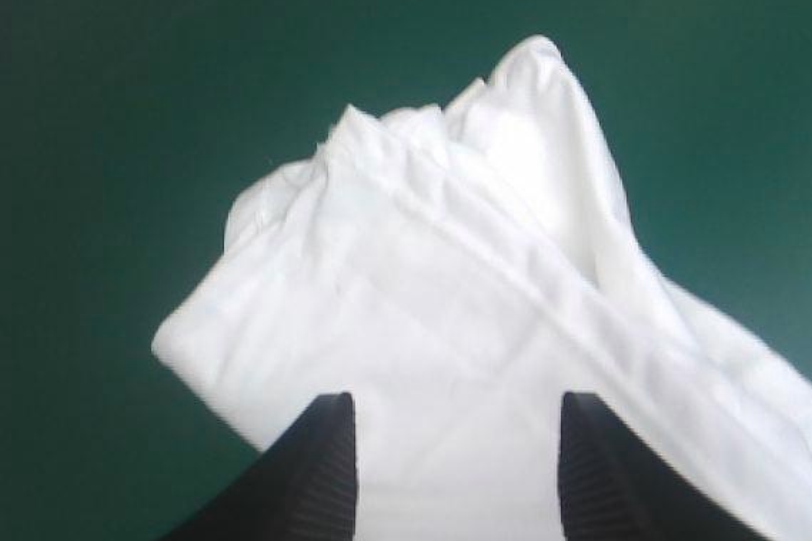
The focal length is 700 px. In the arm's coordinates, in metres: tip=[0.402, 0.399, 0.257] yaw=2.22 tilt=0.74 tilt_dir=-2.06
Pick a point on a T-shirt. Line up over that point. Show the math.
T-shirt: pixel (474, 334)
Going straight down, the gripper lands at: (598, 464)
Error right in the image: about -0.049 m
Error up in the image: about 0.052 m
Image right, in the arm's axes = (cos(yaw), sin(yaw)) = (cos(2.22), sin(2.22)) = (-0.605, 0.797)
Image up, in the arm's axes = (-sin(yaw), cos(yaw)) = (-0.797, -0.605)
Move = error right * image right + error up * image up = -0.049 * (-0.605, 0.797) + 0.052 * (-0.797, -0.605) = (-0.012, -0.071) m
New position = tip + move = (0.402, 0.399) + (-0.012, -0.071) = (0.390, 0.328) m
Distance to move = sqrt((-0.012)^2 + (-0.071)^2) = 0.072 m
Lined up before the move (within 0.02 m)? 0.072 >= 0.02, so no
